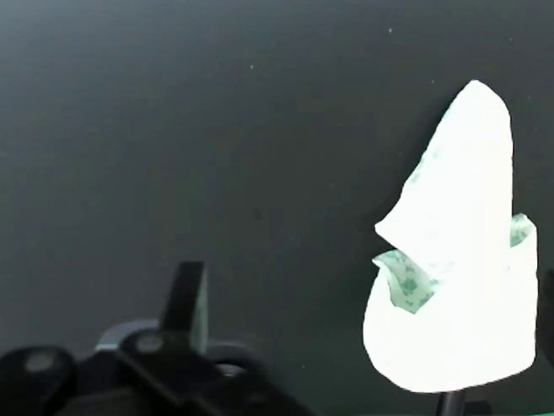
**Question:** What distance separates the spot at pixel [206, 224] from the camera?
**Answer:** Approximately 62.3 cm

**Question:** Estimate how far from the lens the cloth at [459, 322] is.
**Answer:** Approximately 48.1 cm

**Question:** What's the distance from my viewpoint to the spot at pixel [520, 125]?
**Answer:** Approximately 56.6 cm

